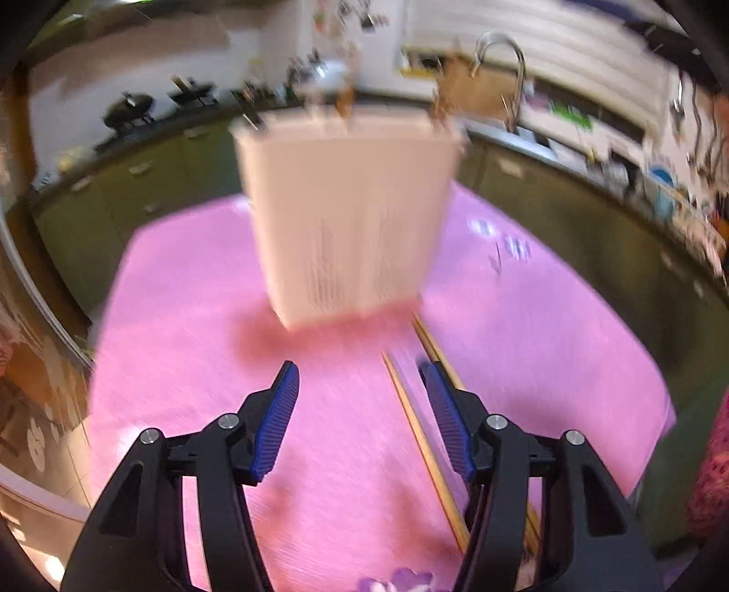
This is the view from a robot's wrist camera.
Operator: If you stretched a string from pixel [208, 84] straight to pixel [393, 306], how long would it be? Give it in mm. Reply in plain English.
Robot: Straight-line distance, pixel [208, 84] to pixel [393, 306]: 1754 millimetres.
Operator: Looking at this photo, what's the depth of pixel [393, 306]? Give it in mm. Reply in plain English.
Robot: In camera coordinates, pixel [393, 306] has a depth of 255 millimetres.
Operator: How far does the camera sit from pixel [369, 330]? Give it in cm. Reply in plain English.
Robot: Looking through the camera, pixel [369, 330] is about 23.5 centimetres away.
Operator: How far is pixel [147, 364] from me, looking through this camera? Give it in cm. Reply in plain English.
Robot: The distance between the lens and pixel [147, 364] is 18.9 centimetres.
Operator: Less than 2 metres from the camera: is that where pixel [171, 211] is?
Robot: yes
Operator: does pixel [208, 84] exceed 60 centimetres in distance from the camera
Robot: yes
